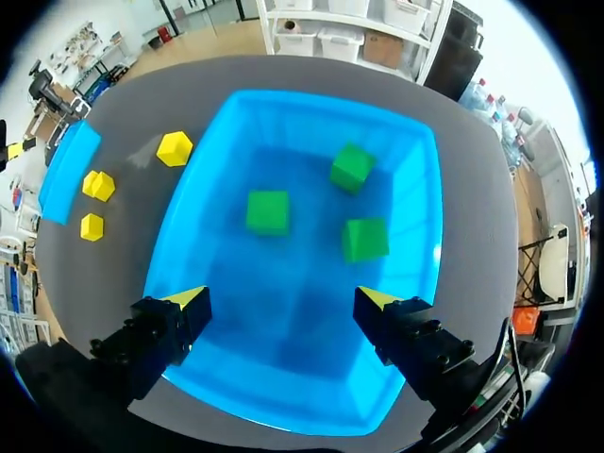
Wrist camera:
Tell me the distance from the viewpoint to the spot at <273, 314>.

Somewhere near 0.154 metres.

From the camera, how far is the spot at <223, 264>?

It's about 0.169 metres away.

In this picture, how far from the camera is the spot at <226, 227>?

Estimated at 0.176 metres.

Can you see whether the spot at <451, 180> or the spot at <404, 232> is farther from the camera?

The more distant is the spot at <451, 180>.

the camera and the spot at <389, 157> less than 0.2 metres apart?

Yes

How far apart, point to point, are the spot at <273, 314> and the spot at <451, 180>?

Straight line: 0.243 metres.

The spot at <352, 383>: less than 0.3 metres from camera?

Yes

